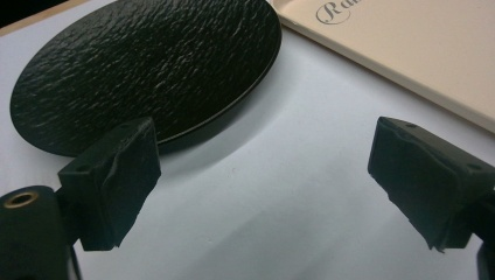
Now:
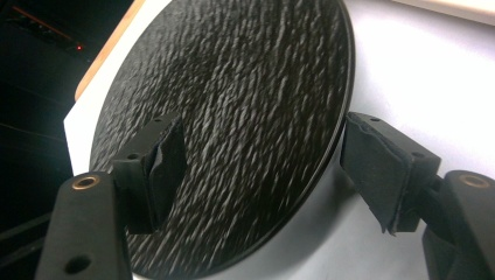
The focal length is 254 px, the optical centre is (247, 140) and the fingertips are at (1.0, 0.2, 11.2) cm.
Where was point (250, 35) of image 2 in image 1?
[214, 27]
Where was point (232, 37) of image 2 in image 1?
[199, 26]
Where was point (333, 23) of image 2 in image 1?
[271, 29]
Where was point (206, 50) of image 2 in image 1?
[174, 29]
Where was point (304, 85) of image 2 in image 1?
[245, 58]
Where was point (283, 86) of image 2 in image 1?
[230, 58]
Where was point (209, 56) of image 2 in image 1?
[177, 33]
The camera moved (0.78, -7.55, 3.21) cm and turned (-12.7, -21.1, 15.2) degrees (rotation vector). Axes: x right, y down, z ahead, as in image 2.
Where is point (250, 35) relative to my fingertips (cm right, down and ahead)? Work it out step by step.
Match in image 1: (214, 27)
Lens distortion: small
Corrected for the turn = (214, 27) rotated by (12.7, 21.1, -15.2) degrees = (269, -47)
Parallax in y = -47 − 35 = -82 px
Pixels from centre = -47 − 140 = -187 px
Depth = (focal length × move down − pixels from centre × move ahead) / parallax = (254 × (-7.55) − (-187) × 3.21) / (-82) = (-1917.7 − (-600.27)) / (-82) = -1317.43 / (-82) = 16.1 cm
Right of the camera = (x − centre x) × depth / focal length = (250 − 247) × 16.1 / 254 = 0.2 cm
Down from the camera = (y − centre y) × depth / focal length = (35 − 140) × 16.1 / 254 = -6.7 cm
From the fingertips = (right, down, depth) − fingertips = (0.2, -6.7, 16.1) − (1.0, 0.2, 11.2) = (-0.8, -6.9, 4.9) cm
Is that point where the fingertips would close? no
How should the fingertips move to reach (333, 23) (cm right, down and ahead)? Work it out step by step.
Match in image 1: (271, 29)
Lens distortion: small
Corrected for the turn = (271, 29) rotated by (12.7, 21.1, -15.2) degrees = (336, -79)
Parallax in y = -79 − 23 = -102 px
Pixels from centre = -79 − 140 = -219 px
Depth = (focal length × move down − pixels from centre × move ahead) / parallax = (254 × (-7.55) − (-219) × 3.21) / (-102) = (-1917.7 − (-702.99)) / (-102) = -1214.71 / (-102) = 11.9 cm
Right of the camera = (x − centre x) × depth / focal length = (333 − 247) × 11.9 / 254 = 4.0 cm
Down from the camera = (y − centre y) × depth / focal length = (23 − 140) × 11.9 / 254 = -5.5 cm
From the fingertips = (right, down, depth) − fingertips = (4.0, -5.5, 11.9) − (1.0, 0.2, 11.2) = (3.0, -5.7, 0.7) cm
Is that point where the fingertips would close? no
